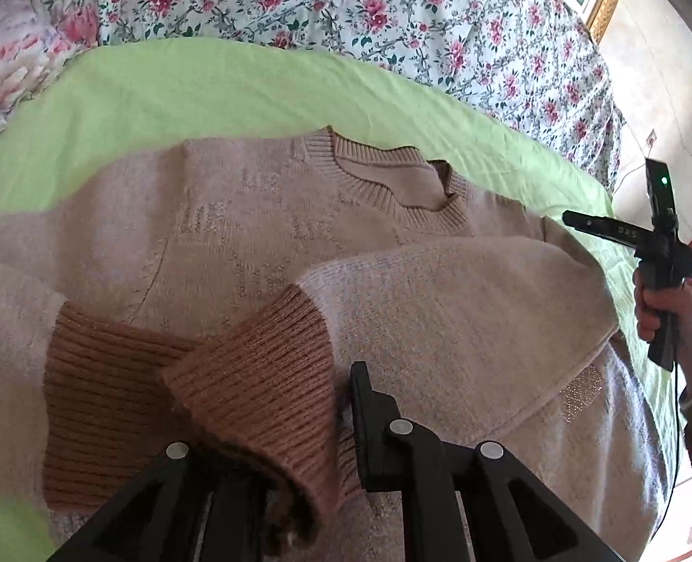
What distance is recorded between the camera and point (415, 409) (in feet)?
0.40

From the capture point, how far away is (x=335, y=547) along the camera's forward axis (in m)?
0.08

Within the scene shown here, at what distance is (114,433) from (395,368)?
0.12 metres

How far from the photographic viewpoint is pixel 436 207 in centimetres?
24.2

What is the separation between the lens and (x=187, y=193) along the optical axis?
0.474ft

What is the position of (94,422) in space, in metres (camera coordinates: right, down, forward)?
(-0.092, 0.051, 0.070)

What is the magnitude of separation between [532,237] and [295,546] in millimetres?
342

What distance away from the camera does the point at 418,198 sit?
0.24 metres

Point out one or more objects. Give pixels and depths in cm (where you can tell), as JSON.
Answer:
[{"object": "floral bedspread", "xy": [388, 13]}, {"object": "beige knit sweater", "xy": [254, 220], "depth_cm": 15.5}, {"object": "light green sheet", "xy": [195, 90], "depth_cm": 21.2}]

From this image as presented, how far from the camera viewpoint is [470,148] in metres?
0.35

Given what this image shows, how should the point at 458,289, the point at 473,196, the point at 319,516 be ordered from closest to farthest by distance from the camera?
the point at 319,516 → the point at 458,289 → the point at 473,196

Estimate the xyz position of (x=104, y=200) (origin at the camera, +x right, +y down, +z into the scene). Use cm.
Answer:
(-13.1, -4.6, 11.8)

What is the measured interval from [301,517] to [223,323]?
8.2 centimetres

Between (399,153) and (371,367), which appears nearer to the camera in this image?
(371,367)

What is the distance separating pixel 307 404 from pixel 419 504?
48 mm

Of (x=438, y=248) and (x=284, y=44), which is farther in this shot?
(x=284, y=44)

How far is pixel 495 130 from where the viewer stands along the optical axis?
40.0 centimetres

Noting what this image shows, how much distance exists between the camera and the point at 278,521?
6.8 centimetres
